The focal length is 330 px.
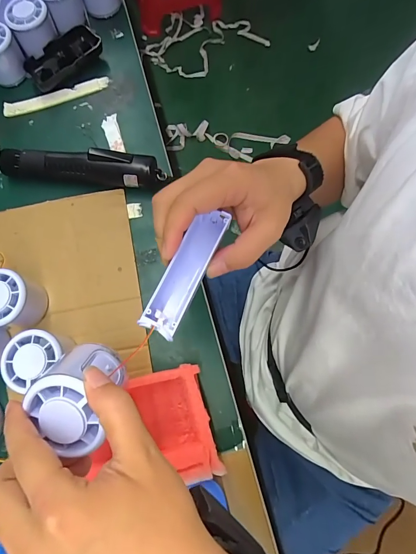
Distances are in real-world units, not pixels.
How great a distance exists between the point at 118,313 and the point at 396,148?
304mm

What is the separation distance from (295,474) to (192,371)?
0.324m

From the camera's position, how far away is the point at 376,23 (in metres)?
1.455

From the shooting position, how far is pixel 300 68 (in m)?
1.543

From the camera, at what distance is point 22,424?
194mm

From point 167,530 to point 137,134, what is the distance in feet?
1.323

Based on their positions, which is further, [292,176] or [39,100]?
[39,100]

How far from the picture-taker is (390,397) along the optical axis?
0.279 metres

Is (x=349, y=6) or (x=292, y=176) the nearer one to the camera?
(x=292, y=176)

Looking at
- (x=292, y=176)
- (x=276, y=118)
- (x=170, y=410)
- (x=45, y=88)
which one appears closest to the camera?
(x=292, y=176)

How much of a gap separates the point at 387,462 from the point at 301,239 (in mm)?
203

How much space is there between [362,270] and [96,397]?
0.226 m

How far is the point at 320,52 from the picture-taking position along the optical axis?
4.974 feet

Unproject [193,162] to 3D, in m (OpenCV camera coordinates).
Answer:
(-0.059, -0.430, 1.222)

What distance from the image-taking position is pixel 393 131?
294 millimetres

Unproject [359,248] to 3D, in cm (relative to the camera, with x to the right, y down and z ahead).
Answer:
(12.4, -2.5, 29.2)

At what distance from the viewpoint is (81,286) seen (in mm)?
370

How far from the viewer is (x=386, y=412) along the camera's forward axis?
0.938 ft

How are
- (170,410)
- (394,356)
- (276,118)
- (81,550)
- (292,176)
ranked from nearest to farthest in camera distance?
1. (81,550)
2. (394,356)
3. (292,176)
4. (170,410)
5. (276,118)

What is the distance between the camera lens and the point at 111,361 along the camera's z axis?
24.4 cm

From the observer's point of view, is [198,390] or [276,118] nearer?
[198,390]

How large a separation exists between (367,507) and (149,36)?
1.514 meters

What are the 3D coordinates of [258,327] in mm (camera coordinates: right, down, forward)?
(75, 78, 538)
